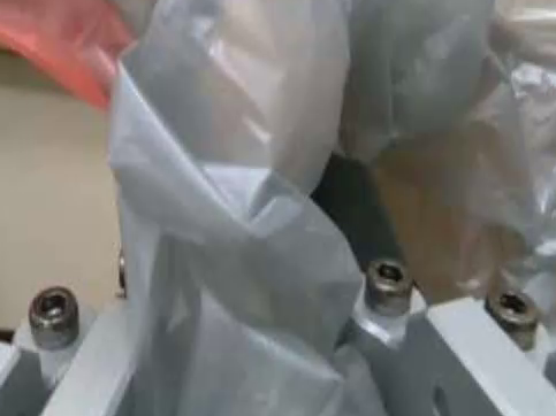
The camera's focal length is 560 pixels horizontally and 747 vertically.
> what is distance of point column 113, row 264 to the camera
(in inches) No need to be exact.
~15 inches.
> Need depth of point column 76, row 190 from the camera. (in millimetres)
~356 millimetres.
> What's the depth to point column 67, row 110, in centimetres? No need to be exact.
~34 centimetres.
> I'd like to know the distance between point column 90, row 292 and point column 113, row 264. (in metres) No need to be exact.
~0.02 metres.
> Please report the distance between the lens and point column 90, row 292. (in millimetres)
~379 millimetres.
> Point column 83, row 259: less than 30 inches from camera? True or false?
True.
